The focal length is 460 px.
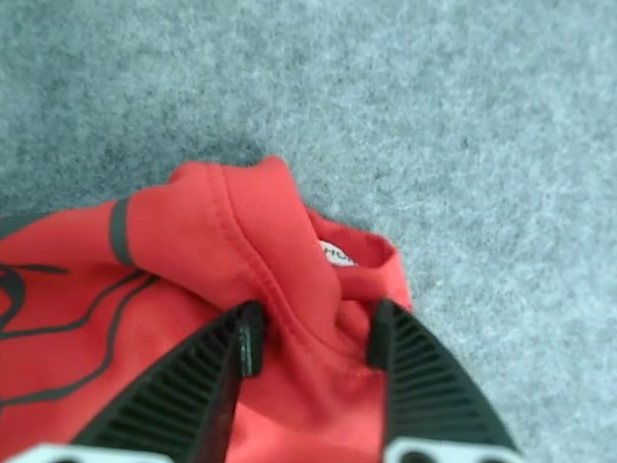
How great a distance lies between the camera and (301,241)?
0.409ft

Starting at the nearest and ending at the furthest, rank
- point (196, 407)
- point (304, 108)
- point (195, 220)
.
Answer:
point (196, 407)
point (195, 220)
point (304, 108)

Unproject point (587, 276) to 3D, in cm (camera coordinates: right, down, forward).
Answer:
(8.7, 1.4, 14.6)

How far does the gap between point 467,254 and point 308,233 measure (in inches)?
2.15

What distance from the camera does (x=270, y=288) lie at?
4.95 inches

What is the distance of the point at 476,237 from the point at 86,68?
133 mm

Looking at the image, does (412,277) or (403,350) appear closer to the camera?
(403,350)

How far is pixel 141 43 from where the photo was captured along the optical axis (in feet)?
0.47

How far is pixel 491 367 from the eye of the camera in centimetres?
14.9

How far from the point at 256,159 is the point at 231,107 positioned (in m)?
0.02

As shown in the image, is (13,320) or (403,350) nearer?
(403,350)

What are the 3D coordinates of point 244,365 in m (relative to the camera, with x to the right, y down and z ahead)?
(-0.016, 0.033, 0.116)

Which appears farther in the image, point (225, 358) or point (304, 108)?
point (304, 108)

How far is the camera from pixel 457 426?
8.3cm

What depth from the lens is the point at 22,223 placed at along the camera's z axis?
5.12 inches

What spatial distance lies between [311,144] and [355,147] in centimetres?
1.4

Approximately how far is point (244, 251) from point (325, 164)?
0.04m

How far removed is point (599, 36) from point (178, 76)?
0.13m

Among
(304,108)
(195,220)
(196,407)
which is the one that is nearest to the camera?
(196,407)

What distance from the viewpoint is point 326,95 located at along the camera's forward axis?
143 millimetres

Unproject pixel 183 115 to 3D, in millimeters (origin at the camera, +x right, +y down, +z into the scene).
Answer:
(-39, -37, 145)

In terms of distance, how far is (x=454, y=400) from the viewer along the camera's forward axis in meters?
0.09

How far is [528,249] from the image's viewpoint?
146 millimetres
